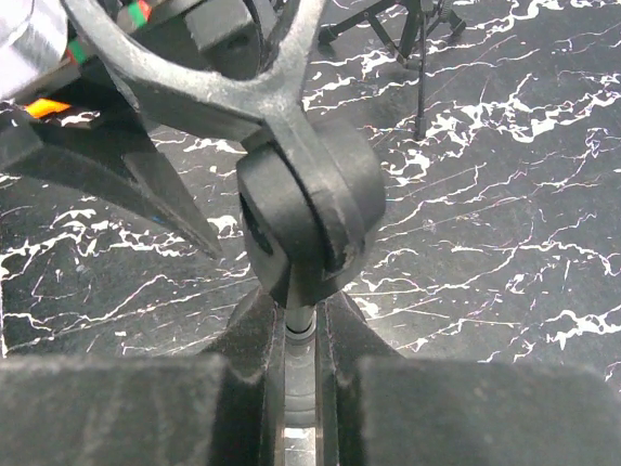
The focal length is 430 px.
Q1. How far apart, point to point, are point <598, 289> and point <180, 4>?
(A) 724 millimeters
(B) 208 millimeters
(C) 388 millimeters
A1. C

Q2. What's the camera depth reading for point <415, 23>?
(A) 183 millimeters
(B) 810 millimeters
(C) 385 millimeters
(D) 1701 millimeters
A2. C

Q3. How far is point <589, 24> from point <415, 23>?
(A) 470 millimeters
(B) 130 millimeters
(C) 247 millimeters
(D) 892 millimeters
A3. C

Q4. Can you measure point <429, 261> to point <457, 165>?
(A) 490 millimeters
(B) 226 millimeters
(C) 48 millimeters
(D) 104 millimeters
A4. D

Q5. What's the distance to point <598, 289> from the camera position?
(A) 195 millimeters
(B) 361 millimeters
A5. B

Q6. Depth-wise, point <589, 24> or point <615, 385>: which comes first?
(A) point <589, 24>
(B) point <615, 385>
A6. B

